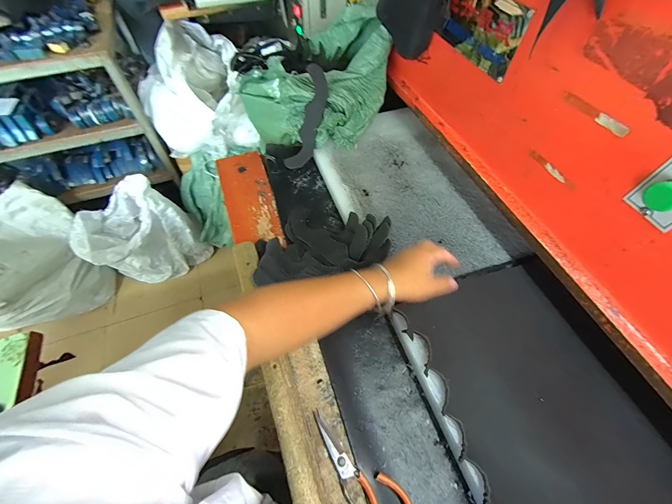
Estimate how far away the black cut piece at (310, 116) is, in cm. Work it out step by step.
Opposite edges: (318, 65), (293, 169)
Physical span ~ 26.1 cm
Apparent span = sqrt((318 - 293)**2 + (169 - 65)**2) = 107 px
Focal length ~ 300 px
Depth = focal length * physical span / apparent span = 300 * 26.1 / 107 = 73.2 cm
